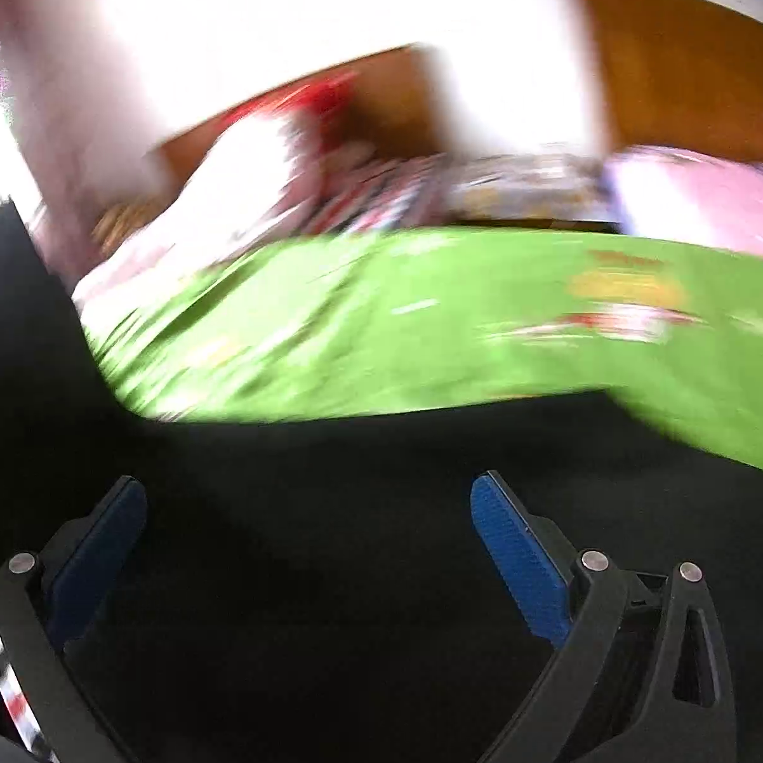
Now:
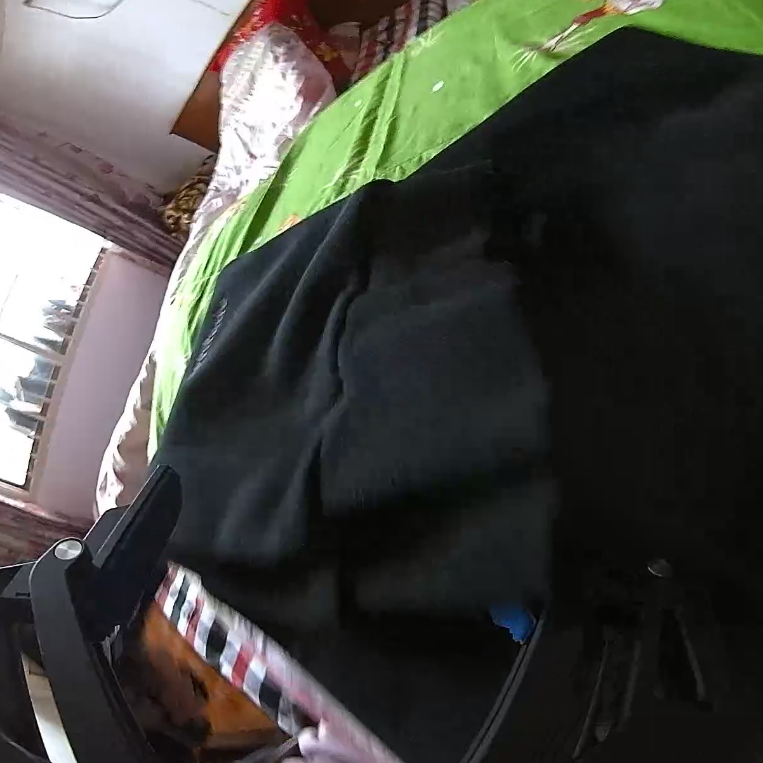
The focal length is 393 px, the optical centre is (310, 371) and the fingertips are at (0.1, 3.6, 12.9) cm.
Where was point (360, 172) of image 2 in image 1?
[299, 354]
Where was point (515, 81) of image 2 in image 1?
[471, 357]
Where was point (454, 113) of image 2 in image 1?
[407, 354]
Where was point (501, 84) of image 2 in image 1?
[458, 351]
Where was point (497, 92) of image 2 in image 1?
[451, 359]
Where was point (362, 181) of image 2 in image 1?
[300, 362]
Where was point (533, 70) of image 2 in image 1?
[491, 358]
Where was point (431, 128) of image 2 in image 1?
[380, 357]
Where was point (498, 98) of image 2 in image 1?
[449, 365]
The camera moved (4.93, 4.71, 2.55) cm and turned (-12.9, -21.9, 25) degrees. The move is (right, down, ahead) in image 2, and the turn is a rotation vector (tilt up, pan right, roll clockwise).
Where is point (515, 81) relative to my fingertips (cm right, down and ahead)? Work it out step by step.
Match in image 1: (471, 357)
Lens distortion: too large to triangulate
Depth by eye ≈ 16.3 cm
Right of the camera ≈ 12.4 cm
Down from the camera ≈ -17.4 cm
Offset = (right, down, depth) − fingertips = (12.4, -17.4, 16.3) − (0.1, 3.6, 12.9) = (12.3, -21.0, 3.4) cm
Is that point where the fingertips would close? no
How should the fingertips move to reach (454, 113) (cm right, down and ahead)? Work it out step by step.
Match in image 1: (407, 354)
Lens distortion: too large to triangulate
Depth by eye ≈ 20.3 cm
Right of the camera ≈ 9.5 cm
Down from the camera ≈ -16.8 cm
Offset = (right, down, depth) − fingertips = (9.5, -16.8, 20.3) − (0.1, 3.6, 12.9) = (9.4, -20.4, 7.4) cm
Is that point where the fingertips would close? no
